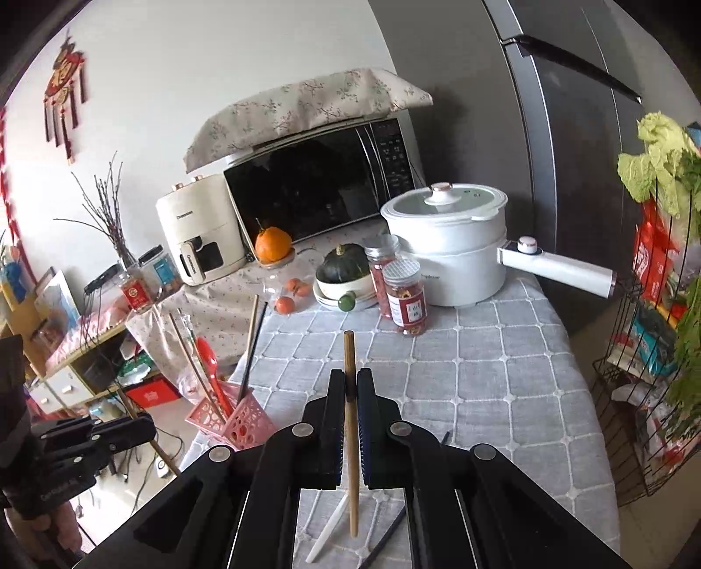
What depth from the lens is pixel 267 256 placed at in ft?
1.718

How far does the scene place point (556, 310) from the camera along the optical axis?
54.4 centimetres

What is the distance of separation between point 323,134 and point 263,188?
18.8cm

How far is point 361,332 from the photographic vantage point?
0.480m

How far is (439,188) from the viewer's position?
415mm

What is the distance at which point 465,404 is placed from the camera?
12.02 inches

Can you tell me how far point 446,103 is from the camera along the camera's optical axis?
556 millimetres

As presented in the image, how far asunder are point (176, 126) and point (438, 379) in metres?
1.064

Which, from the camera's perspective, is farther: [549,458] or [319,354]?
[319,354]

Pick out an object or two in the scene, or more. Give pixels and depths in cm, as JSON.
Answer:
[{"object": "white spoon", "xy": [327, 532], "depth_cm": 21.2}]

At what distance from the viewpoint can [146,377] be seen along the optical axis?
2.491 ft

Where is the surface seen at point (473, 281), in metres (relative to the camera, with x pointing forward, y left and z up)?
(0.413, -0.199, 0.044)

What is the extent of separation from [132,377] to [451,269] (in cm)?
106.7

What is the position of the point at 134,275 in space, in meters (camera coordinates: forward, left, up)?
(0.619, 0.664, 0.098)

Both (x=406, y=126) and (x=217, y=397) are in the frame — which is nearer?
(x=217, y=397)

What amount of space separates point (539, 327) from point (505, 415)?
0.563ft

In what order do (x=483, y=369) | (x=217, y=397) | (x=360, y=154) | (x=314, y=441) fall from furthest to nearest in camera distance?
(x=360, y=154)
(x=483, y=369)
(x=217, y=397)
(x=314, y=441)

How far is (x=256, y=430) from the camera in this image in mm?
299
